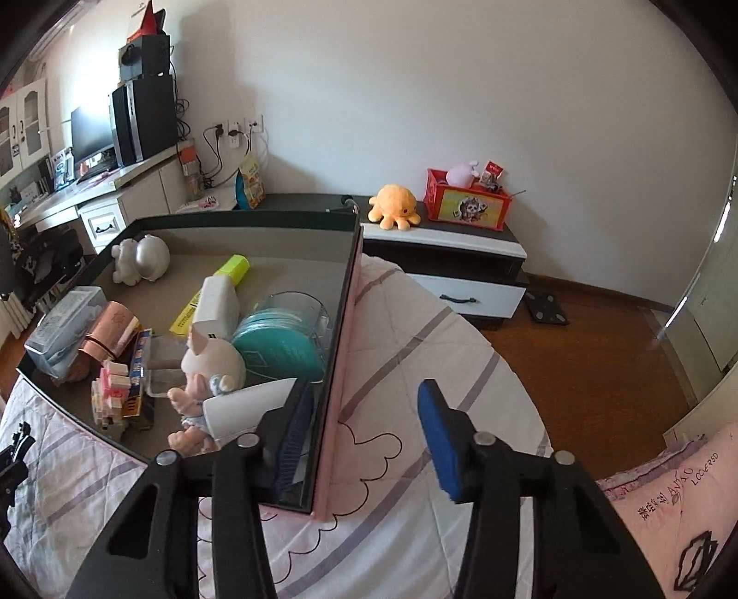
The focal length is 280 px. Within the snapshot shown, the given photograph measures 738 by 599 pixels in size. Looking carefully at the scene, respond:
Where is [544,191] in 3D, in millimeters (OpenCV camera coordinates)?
(882, -608, 1085)

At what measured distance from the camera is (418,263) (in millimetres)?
1018

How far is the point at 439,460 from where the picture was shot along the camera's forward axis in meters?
0.079

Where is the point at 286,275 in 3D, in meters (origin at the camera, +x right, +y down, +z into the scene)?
(-0.074, -0.039, 0.262)

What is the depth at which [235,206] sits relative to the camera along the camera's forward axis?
1033 millimetres

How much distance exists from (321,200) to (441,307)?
1.021 m

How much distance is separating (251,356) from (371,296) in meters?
0.121

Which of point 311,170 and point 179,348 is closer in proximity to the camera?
point 179,348

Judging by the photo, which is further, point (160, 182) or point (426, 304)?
point (160, 182)

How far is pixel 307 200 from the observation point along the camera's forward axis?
1117 millimetres

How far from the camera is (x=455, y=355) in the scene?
206 mm

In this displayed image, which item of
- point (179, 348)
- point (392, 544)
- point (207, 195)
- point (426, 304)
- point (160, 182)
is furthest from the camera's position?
point (207, 195)

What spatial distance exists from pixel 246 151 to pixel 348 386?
1246mm

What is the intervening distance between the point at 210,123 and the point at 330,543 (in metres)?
1.435

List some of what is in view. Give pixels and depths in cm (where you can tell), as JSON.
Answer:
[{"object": "white charger", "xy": [214, 303], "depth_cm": 17.6}, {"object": "teal round container", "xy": [281, 341], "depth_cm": 15.1}, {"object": "rose-gold tube", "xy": [108, 332]}, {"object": "low cabinet", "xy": [442, 257], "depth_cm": 102.5}, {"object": "doll", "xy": [207, 368], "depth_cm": 13.2}]

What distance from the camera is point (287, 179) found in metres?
1.138

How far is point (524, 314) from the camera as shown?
1.298 metres

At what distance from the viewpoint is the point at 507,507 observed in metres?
0.048
